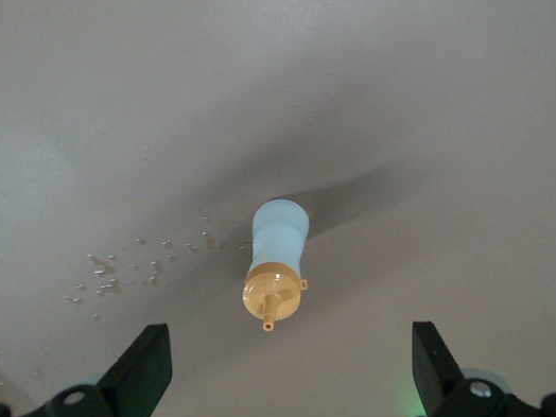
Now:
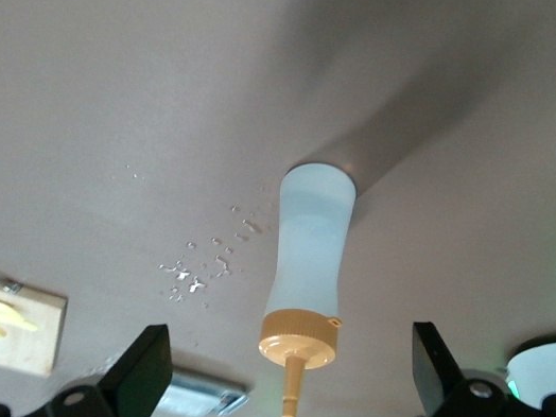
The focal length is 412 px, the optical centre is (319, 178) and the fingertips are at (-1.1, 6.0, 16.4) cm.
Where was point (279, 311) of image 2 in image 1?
[266, 263]
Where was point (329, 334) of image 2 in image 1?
[299, 289]
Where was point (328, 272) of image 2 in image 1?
[295, 255]
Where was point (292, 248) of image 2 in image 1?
[269, 238]
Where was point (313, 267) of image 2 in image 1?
[286, 249]
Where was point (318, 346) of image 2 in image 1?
[294, 290]
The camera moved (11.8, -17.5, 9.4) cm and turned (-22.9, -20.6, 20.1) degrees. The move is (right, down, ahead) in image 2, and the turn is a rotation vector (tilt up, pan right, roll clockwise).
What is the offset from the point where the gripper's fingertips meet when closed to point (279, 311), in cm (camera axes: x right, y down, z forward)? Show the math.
Match in image 1: (266, 263)
Lens distortion: small
With the camera's turn undone = (266, 263) rotated by (22.9, 20.6, -20.1) degrees = (419, 84)
Parallax in y = 84 - 311 = -227 px
Pixels from centre = 84 - 178 = -94 px
Depth = (focal length * move down - pixels from centre * move ahead) / parallax = (412 * (-17.5) - (-94) * 9.4) / (-227) = (-7210 - (-883.6)) / (-227) = -6326.4 / (-227) = 27.9 cm
Right of the camera = (x - centre x) * depth / focal length = (279 - 319) * 27.9 / 412 = -2.7 cm
Down from the camera = (y - centre y) * depth / focal length = (311 - 178) * 27.9 / 412 = 9.0 cm
Offset = (right, down, depth) - fingertips = (-2.7, 9.0, 27.9) - (-1.1, 6.0, 16.4) = (-1.6, 3.0, 11.5) cm
Between the fingers? no
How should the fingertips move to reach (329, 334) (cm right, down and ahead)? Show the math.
Match in image 1: (299, 289)
Lens distortion: small
With the camera's turn undone = (299, 289) rotated by (22.9, 20.6, -20.1) degrees = (461, 97)
Parallax in y = 97 - 334 = -237 px
Pixels from centre = 97 - 178 = -81 px
Depth = (focal length * move down - pixels from centre * move ahead) / parallax = (412 * (-17.5) - (-81) * 9.4) / (-237) = (-7210 - (-761.4)) / (-237) = -6448.6 / (-237) = 27.2 cm
Right of the camera = (x - centre x) * depth / focal length = (329 - 319) * 27.2 / 412 = 0.7 cm
Down from the camera = (y - centre y) * depth / focal length = (334 - 178) * 27.2 / 412 = 10.3 cm
Offset = (right, down, depth) - fingertips = (0.7, 10.3, 27.2) - (-1.1, 6.0, 16.4) = (1.8, 4.3, 10.8) cm
Between the fingers? no
